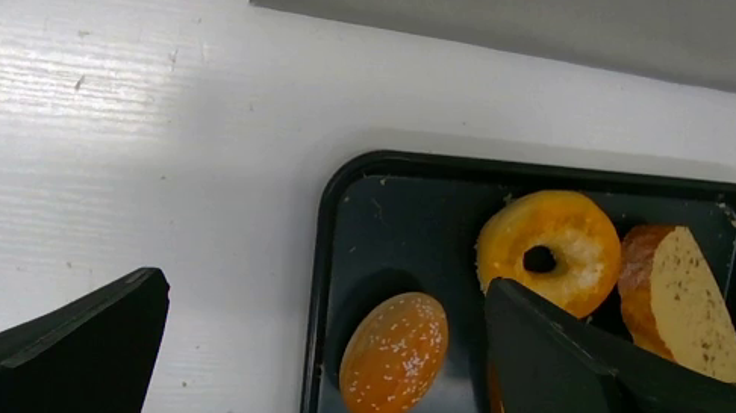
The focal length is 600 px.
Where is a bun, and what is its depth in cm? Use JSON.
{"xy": [394, 354], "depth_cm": 34.0}
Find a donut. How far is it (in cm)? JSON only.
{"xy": [547, 250], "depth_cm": 37.8}
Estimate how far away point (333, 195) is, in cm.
33.5
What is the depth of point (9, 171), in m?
0.308
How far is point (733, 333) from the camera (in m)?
0.402
